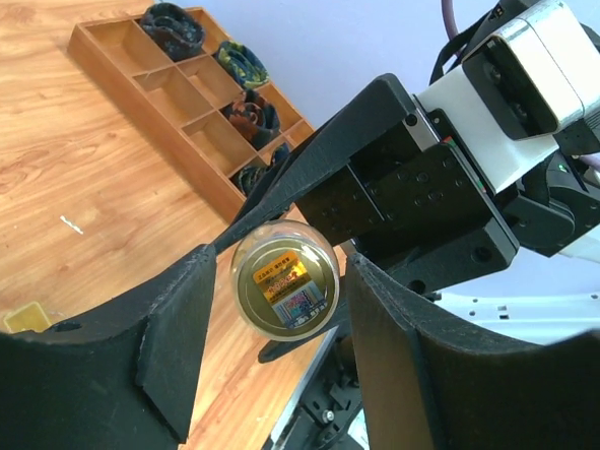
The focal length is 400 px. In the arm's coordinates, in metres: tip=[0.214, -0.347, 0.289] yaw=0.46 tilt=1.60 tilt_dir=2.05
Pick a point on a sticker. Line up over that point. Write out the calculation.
Sticker: pixel (289, 290)
Where the gripper would land: (279, 259)
Gap right in the image ≈ 0.006 m
Gap up in the image ≈ -0.010 m
Image right, in the arm's axes = (cos(yaw), sin(yaw)) = (cos(0.46), sin(0.46)) = (0.896, 0.444)
Image up, in the arm's axes = (-sin(yaw), cos(yaw)) = (-0.444, 0.896)
Move = gap right × image right + gap up × image up = 0.006 × (0.896, 0.444) + (-0.010) × (-0.444, 0.896) = (0.010, -0.006) m
New position = tip + move = (0.214, -0.347) + (0.010, -0.006) = (0.224, -0.353) m
Length of the move = √(0.010² + (-0.006)²) = 0.012 m
Lined up before moving (within 0.02 m)? 0.012 < 0.02, so yes
